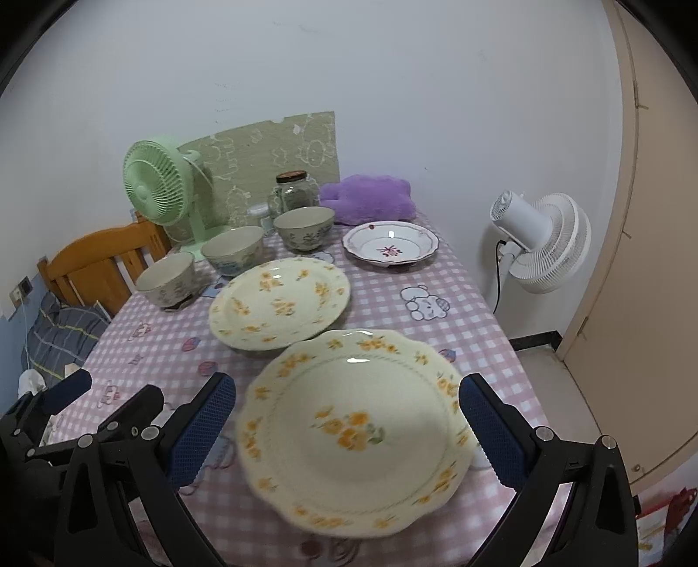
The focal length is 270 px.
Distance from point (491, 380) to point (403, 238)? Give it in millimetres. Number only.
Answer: 348
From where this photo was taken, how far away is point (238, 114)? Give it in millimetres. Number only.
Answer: 520
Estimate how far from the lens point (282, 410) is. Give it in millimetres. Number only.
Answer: 248
